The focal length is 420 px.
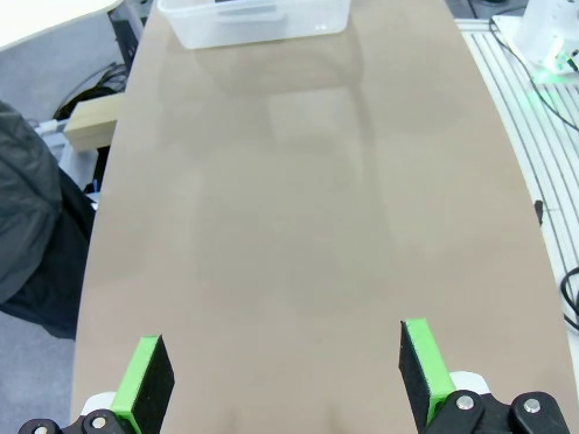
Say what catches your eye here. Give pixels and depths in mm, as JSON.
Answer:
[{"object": "tub", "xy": [196, 21], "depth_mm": 632}]

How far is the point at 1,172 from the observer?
54.8 cm

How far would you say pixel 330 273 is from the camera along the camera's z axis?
488 mm

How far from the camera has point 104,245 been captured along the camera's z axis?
0.534 meters

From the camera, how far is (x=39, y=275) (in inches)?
25.72

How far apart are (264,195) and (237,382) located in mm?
236

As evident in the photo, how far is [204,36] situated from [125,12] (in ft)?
2.206

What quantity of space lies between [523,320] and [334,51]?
1.636ft

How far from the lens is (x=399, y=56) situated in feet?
2.137

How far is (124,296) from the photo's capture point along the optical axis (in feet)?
1.629

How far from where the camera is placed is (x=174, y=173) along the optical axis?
0.578 meters

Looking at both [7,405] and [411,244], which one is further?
[7,405]

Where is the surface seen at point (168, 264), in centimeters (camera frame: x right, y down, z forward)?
(-15.0, 5.9, 51.2)

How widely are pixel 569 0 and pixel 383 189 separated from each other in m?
0.592

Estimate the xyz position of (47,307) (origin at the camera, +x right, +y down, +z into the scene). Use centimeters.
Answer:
(-45.6, 17.0, 69.9)

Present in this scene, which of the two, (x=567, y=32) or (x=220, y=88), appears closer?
(x=220, y=88)

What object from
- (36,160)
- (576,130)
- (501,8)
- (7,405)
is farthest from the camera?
(501,8)

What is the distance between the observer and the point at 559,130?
71.8 cm
